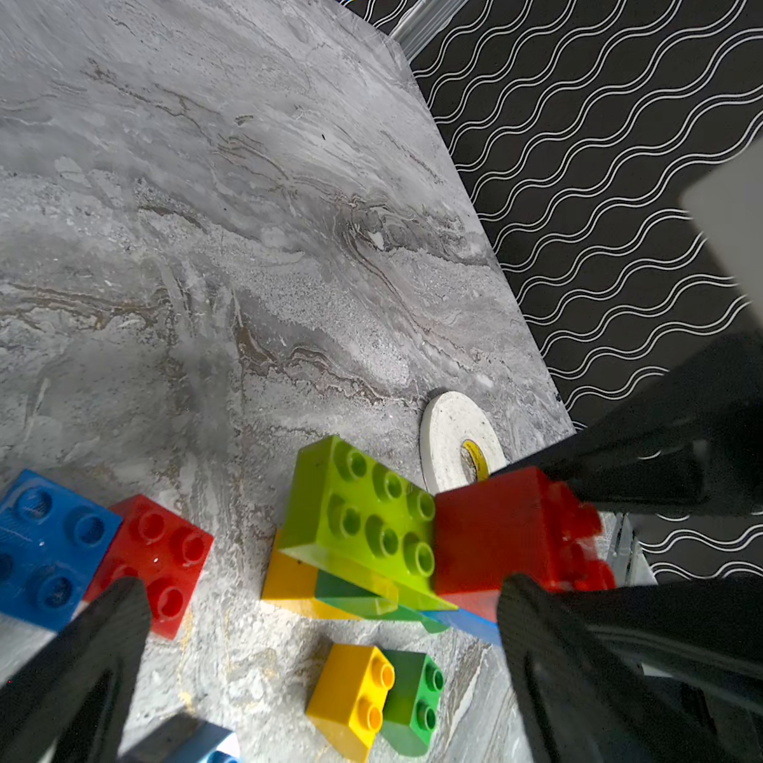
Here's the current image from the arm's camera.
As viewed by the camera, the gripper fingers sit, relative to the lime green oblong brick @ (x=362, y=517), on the left.
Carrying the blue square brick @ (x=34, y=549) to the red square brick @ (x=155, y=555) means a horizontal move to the right in the frame.
